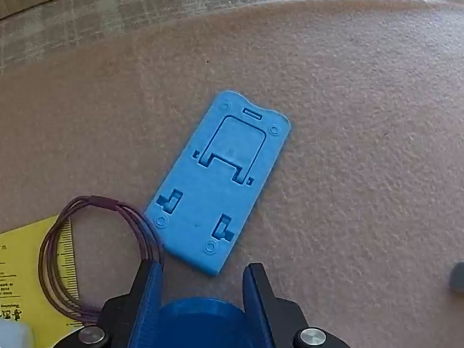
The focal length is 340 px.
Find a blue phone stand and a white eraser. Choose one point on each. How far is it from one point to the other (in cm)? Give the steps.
Blue phone stand: at (220, 180), depth ≈ 13.8 cm
White eraser: at (0, 335), depth ≈ 10.9 cm
Offset across the image ≈ 10.8 cm
Depth offset = 13.8 - 10.9 = 2.9 cm
Distance = sqrt(offset across the image^2 + depth offset^2) = sqrt(10.8^2 + 2.9^2) = 11.2 cm
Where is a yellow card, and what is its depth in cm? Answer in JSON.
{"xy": [9, 274], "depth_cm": 12.9}
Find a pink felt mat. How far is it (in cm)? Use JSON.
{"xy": [394, 114], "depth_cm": 15.6}
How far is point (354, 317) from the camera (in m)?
0.13
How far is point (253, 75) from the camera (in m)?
0.16
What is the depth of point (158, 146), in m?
0.15
